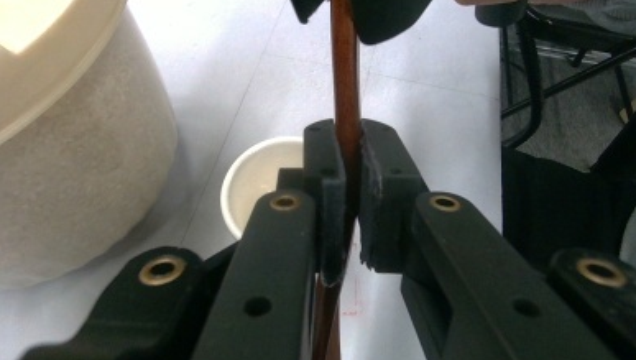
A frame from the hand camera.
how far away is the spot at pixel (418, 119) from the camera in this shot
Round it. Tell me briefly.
11 inches or so.
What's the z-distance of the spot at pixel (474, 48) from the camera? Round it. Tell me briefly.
12 inches, roughly.
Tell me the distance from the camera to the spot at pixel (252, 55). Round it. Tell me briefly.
Roughly 12 inches from the viewpoint.
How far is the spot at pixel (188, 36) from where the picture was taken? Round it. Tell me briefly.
12 inches or so.
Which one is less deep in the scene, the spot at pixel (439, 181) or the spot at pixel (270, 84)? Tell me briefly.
The spot at pixel (439, 181).
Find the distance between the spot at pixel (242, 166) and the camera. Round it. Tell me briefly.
7 inches, roughly.
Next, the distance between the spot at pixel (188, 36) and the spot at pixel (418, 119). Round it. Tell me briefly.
Just about 8 inches.
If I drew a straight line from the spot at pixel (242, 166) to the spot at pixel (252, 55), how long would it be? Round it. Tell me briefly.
6 inches or so.
